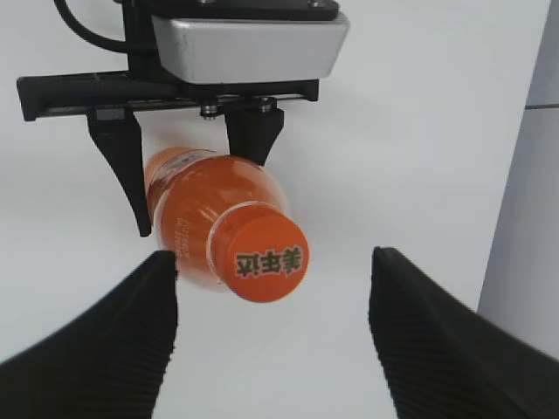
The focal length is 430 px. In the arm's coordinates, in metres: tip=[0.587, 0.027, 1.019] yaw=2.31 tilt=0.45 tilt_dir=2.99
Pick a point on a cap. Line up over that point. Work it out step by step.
Cap: at (260, 255)
Where the gripper would land: (261, 268)
Error right in the image ≈ 0.000 m
Error up in the image ≈ 0.004 m
Image right, in the arm's axes = (cos(yaw), sin(yaw)) = (cos(2.31), sin(2.31)) = (-0.674, 0.739)
Image up, in the arm's axes = (-sin(yaw), cos(yaw)) = (-0.739, -0.674)
Move = error right × image right + error up × image up = 0.000 × (-0.674, 0.739) + 0.004 × (-0.739, -0.674) = (-0.003, -0.003) m
Goal = tip + move = (0.587, 0.027) + (-0.003, -0.003) = (0.584, 0.024) m
Distance to move = √((-0.003)² + (-0.003)²) = 0.004 m
Lined up before the move (within 0.02 m)? 0.004 < 0.02, so yes
